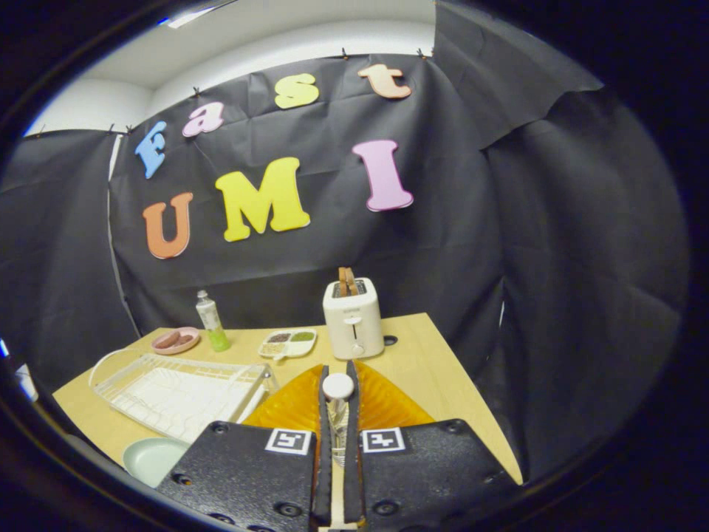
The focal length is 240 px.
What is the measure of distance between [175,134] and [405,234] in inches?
45.52

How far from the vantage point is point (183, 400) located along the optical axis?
0.322m

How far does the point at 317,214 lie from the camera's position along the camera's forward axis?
0.778 meters

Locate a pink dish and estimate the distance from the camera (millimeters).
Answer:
(176,340), 648 millimeters

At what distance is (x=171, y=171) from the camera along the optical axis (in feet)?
2.368

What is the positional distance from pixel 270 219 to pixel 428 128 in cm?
68.9

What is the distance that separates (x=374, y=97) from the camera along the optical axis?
670 mm

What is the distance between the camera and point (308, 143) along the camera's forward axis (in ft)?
2.391

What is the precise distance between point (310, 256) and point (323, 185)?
0.927ft

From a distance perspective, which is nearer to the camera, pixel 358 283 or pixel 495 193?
pixel 358 283

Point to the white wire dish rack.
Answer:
(179,395)

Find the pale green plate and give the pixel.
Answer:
(151, 458)

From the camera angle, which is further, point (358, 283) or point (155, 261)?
point (155, 261)

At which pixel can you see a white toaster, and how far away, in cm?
(352, 319), 49.3 cm

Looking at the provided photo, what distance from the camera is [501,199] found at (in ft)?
2.262

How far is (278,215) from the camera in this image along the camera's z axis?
78.0 centimetres

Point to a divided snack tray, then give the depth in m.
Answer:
[288, 343], 0.628 m

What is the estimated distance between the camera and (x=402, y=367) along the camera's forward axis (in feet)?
1.505

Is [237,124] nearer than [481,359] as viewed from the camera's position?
Yes

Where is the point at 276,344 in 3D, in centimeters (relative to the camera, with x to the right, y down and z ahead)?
(-22.3, 26.0, 62.6)

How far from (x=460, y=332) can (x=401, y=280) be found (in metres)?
0.344

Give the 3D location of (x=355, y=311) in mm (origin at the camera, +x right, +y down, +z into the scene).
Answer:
(3, 110, 494)

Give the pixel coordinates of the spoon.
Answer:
(338, 386)
